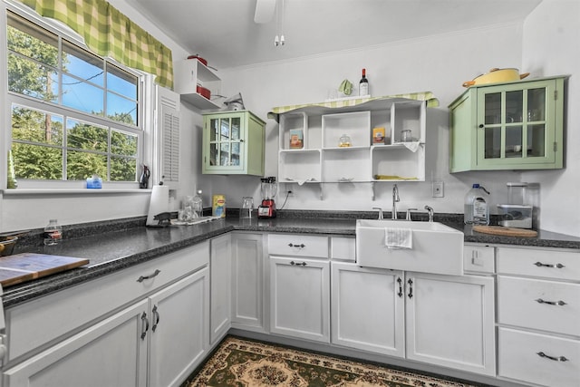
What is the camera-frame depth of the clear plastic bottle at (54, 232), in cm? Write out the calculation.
Opposite edges: (53, 219), (53, 245)
Actual span across the line of sight ≈ 13.2 cm
Span in pixels = 245 − 219 = 26 px
Focal length ≈ 240 px
Distance from the camera = focal length × actual span / span in pixels = 240 × 13.2 / 26 = 121.8 cm
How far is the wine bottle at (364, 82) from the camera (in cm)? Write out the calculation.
Opposite edges: (363, 68), (364, 96)
Actual span across the line of sight ≈ 24.8 cm
Span in pixels = √((364 − 363)² + (96 − 68)²) = 28 px
Distance from the camera = focal length × actual span / span in pixels = 240 × 24.8 / 28 = 212.6 cm
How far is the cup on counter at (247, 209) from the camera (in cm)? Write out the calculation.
Opposite edges: (249, 196), (246, 218)
Actual span across the line of sight ≈ 22.6 cm
Span in pixels = √((249 − 246)² + (218 − 196)²) = 22 px
Distance from the camera = focal length × actual span / span in pixels = 240 × 22.6 / 22 = 246.5 cm
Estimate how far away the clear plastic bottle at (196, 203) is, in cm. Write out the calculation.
Opposite edges: (197, 190), (198, 217)
Actual span across the line of sight ≈ 25.6 cm
Span in pixels = √((198 − 197)² + (217 − 190)²) = 27 px
Distance from the camera = focal length × actual span / span in pixels = 240 × 25.6 / 27 = 227.6 cm
